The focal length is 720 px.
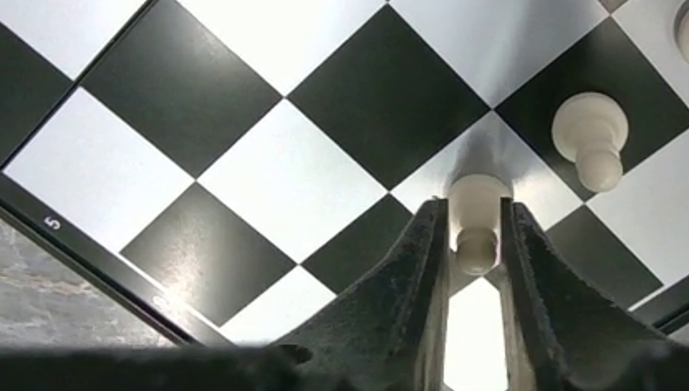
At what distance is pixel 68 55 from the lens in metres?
0.16

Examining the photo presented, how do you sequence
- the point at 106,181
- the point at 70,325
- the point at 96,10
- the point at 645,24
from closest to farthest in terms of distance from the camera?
the point at 645,24, the point at 96,10, the point at 106,181, the point at 70,325

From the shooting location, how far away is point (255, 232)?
0.18 m

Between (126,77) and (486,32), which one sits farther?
(126,77)

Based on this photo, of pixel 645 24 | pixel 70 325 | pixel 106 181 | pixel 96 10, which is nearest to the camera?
pixel 645 24

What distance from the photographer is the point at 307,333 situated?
0.09 m

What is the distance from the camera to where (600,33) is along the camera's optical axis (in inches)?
5.32

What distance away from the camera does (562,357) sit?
0.07m

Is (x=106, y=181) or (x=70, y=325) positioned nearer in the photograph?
(x=106, y=181)

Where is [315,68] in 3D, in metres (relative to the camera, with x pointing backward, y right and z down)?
(-0.152, -0.006, -0.027)

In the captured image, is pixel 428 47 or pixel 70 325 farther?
pixel 70 325

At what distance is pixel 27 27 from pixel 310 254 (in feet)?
0.26

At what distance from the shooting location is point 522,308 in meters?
0.09

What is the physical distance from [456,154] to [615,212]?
39 millimetres

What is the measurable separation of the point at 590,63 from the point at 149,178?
103 millimetres

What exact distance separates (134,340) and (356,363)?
0.547 feet

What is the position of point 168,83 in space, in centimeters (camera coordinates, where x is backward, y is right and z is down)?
(-16.1, -3.7, -2.4)

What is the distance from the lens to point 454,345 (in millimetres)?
187

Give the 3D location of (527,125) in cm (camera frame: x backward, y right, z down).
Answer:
(-14.9, 3.9, -1.5)

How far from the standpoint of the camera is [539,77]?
143 millimetres

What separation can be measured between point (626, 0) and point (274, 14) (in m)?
0.07

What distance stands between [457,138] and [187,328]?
91 mm

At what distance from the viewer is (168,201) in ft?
0.58
